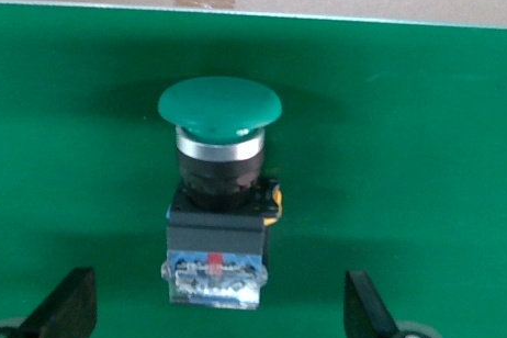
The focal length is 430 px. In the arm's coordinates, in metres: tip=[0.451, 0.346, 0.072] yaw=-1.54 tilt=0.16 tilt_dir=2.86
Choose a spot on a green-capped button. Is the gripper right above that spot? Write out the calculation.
Green-capped button: at (217, 190)
Going straight down, the gripper lands at: (223, 281)
Error right in the image ≈ 0.001 m
Error up in the image ≈ 0.046 m
Image right, in the arm's axes = (cos(yaw), sin(yaw)) = (cos(-1.54), sin(-1.54)) = (0.031, -1.000)
Image up, in the arm's axes = (-sin(yaw), cos(yaw)) = (1.000, 0.031)
Move = error right × image right + error up × image up = 0.001 × (0.031, -1.000) + 0.046 × (1.000, 0.031) = (0.046, 0.000) m
Goal = tip + move = (0.451, 0.346) + (0.046, 0.000) = (0.497, 0.346) m
Length of the move = √(0.046² + 0.000²) = 0.046 m
Lined up (within 0.02 m)? 0.046 ≥ 0.02, so no
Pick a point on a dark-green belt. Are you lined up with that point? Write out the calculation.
Dark-green belt: at (448, 136)
Going straight down, the gripper lands at: (223, 281)
Error right in the image ≈ 0.082 m
Error up in the image ≈ 0.057 m
Image right, in the arm's axes = (cos(yaw), sin(yaw)) = (cos(-1.54), sin(-1.54)) = (0.031, -1.000)
Image up, in the arm's axes = (-sin(yaw), cos(yaw)) = (1.000, 0.031)
Move = error right × image right + error up × image up = 0.082 × (0.031, -1.000) + 0.057 × (1.000, 0.031) = (0.060, -0.080) m
Goal = tip + move = (0.451, 0.346) + (0.060, -0.080) = (0.511, 0.266) m
Length of the move = √(0.060² + (-0.080)²) = 0.100 m
Lined up (within 0.02 m)? 0.100 ≥ 0.02, so no
